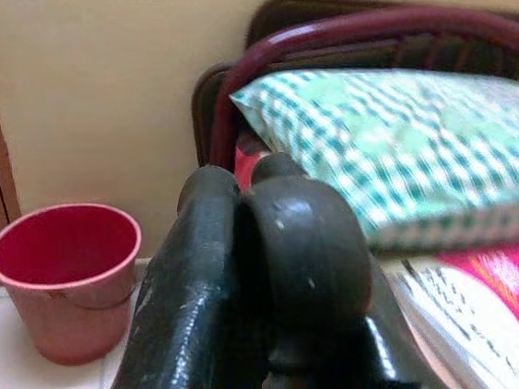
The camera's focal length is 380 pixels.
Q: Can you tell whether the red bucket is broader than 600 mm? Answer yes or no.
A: no
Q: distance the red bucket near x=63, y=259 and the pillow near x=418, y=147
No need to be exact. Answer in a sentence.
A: The 3D distance between the red bucket near x=63, y=259 and the pillow near x=418, y=147 comes to 830 mm.
